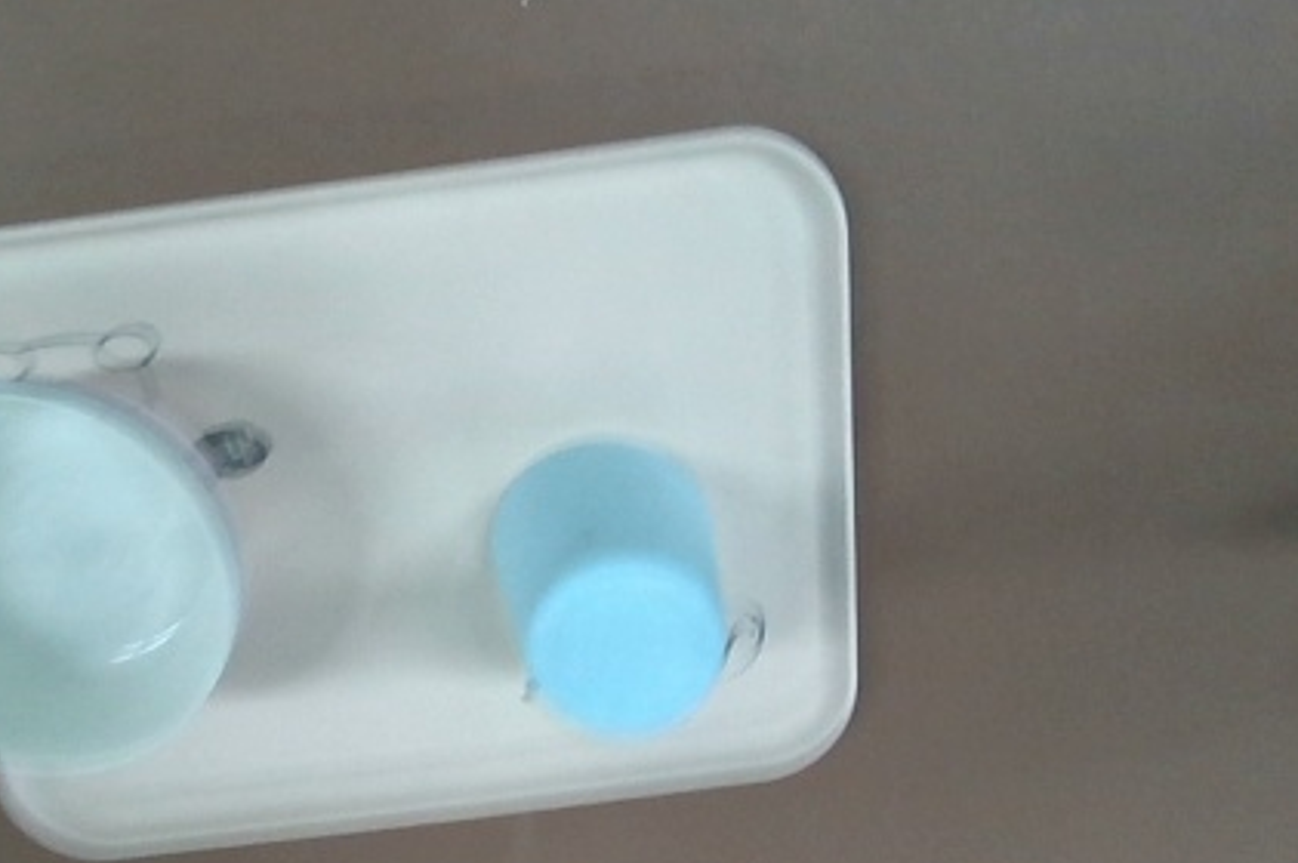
In this image, is the light blue cup at pixel (605,556) narrower than 0.03 meters? Answer yes or no.
no

Let me know the depth of the light blue cup at pixel (605,556). [meters]
0.322 meters

